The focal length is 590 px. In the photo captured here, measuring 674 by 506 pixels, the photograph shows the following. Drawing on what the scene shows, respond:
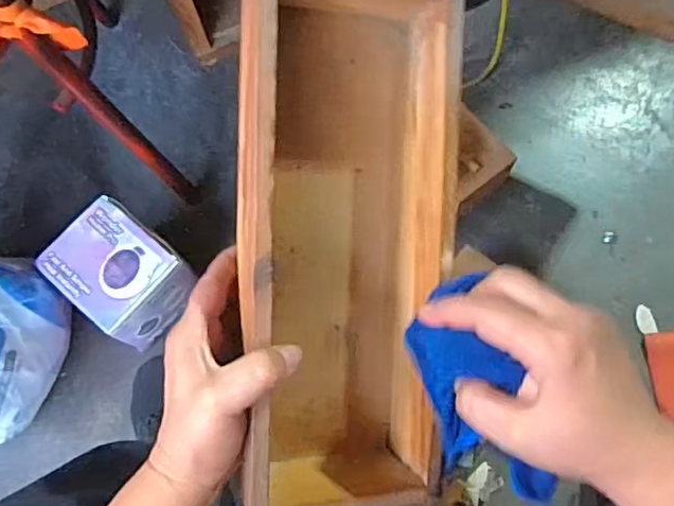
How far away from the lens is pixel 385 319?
1.320 feet

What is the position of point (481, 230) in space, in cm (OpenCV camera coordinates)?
(20.7, -3.2, 84.7)

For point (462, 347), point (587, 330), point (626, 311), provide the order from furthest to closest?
point (626, 311) → point (462, 347) → point (587, 330)

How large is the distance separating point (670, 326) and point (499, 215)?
10.80 inches

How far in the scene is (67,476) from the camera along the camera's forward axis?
493 millimetres

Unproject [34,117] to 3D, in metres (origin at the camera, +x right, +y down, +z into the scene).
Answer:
(-0.459, -0.207, 0.904)

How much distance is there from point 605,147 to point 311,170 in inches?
26.28

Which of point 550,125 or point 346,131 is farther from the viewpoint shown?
point 550,125

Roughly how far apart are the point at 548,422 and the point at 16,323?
0.628 m

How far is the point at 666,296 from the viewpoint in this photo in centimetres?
82.1

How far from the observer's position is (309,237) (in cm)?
37.9

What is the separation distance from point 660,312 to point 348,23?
671 millimetres

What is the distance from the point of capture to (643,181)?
860 mm

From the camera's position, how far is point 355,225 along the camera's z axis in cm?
38.7

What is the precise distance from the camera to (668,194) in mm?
853

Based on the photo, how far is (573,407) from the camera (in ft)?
0.884

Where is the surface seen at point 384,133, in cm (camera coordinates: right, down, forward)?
(3.1, -7.8, 38.4)

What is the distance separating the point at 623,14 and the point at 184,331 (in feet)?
2.206

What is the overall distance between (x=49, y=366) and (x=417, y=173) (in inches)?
23.27

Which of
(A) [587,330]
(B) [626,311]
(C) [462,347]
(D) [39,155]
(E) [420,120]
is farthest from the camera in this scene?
(D) [39,155]

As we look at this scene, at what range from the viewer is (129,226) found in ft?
2.419

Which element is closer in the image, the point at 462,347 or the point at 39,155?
the point at 462,347

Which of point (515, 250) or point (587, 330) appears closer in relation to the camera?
point (587, 330)
